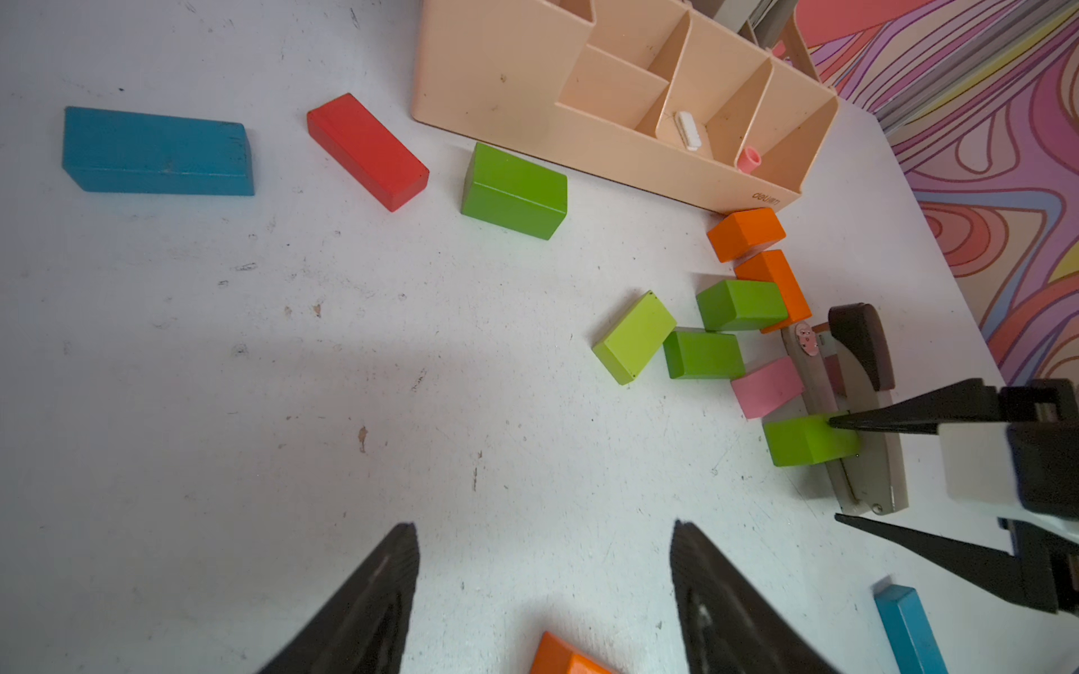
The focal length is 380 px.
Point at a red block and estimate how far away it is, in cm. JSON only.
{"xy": [346, 130], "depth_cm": 20.4}
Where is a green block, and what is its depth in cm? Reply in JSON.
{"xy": [515, 192], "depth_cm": 21.9}
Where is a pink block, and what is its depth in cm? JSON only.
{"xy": [770, 387], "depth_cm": 27.9}
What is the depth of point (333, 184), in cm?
20.6
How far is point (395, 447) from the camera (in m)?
0.177
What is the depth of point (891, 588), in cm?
27.9
